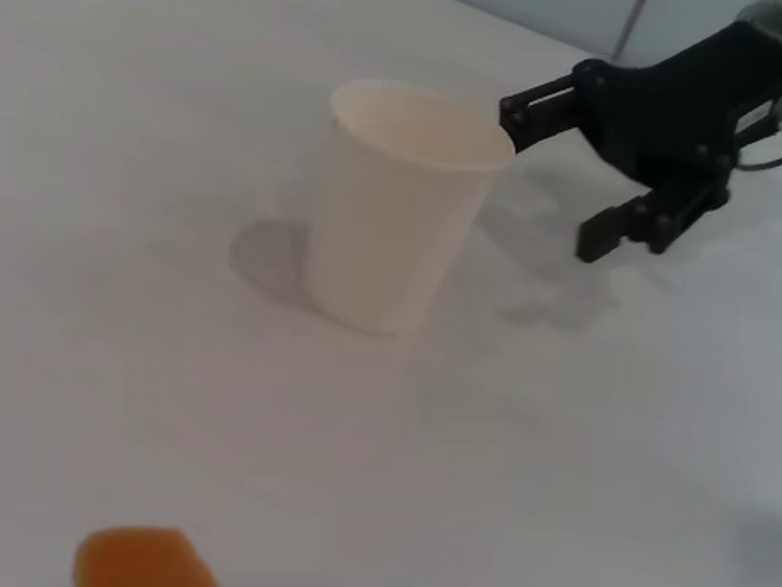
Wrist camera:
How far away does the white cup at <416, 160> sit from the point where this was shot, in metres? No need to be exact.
The depth is 0.36 m.

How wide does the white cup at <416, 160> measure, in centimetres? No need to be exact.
It's about 6 cm across.

